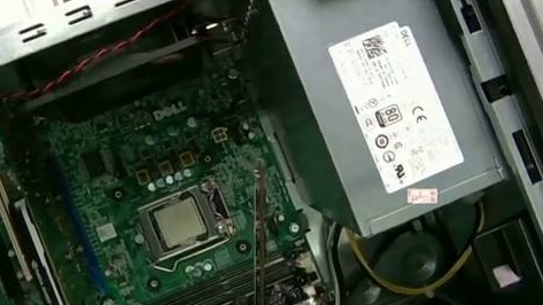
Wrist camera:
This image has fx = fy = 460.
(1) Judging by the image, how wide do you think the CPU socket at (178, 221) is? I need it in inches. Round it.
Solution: It measures about 2 inches.
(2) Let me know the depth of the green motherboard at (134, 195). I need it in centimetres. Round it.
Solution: The depth is 36 centimetres.
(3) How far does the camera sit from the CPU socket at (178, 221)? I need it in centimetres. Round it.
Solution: Somewhere near 35 centimetres.
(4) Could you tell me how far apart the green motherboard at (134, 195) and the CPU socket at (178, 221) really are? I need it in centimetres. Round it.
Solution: That's roughly 4 centimetres.
